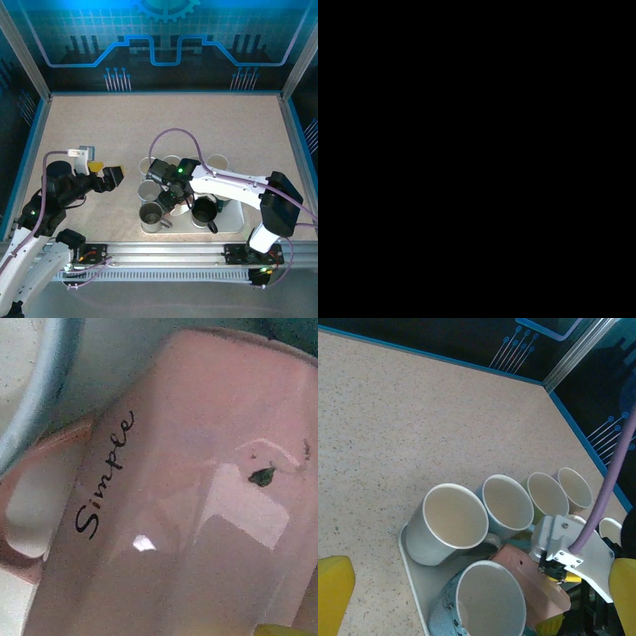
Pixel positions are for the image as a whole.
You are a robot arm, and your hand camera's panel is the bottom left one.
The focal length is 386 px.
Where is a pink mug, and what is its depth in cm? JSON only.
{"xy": [197, 517], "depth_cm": 8.7}
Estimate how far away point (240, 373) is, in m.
0.09
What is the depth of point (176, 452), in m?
0.09
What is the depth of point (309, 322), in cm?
9.3
